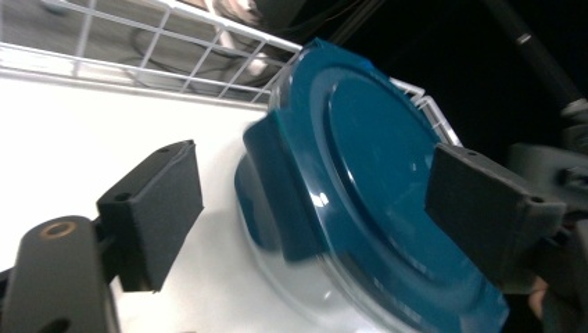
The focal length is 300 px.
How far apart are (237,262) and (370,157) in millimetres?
77

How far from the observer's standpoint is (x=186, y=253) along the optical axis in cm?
12.9

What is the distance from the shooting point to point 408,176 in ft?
0.47

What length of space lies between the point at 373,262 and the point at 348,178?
0.03m

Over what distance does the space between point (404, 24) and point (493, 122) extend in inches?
20.25

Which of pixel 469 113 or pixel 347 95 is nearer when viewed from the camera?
pixel 347 95

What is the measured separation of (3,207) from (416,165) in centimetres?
17.2

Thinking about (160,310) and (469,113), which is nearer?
(160,310)

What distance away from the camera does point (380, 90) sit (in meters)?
0.18

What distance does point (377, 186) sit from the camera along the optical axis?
12.2 cm

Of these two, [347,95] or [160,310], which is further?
[347,95]

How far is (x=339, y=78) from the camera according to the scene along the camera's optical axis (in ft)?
0.49

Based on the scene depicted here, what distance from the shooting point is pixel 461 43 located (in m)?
1.03

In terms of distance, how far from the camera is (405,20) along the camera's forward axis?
1175 millimetres

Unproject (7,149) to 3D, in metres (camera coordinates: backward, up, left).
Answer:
(-0.111, 0.007, 0.106)

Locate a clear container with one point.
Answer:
[305, 294]

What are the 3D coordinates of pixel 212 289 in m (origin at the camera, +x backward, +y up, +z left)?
(-0.127, -0.052, 0.034)

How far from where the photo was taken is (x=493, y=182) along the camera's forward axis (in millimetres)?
73
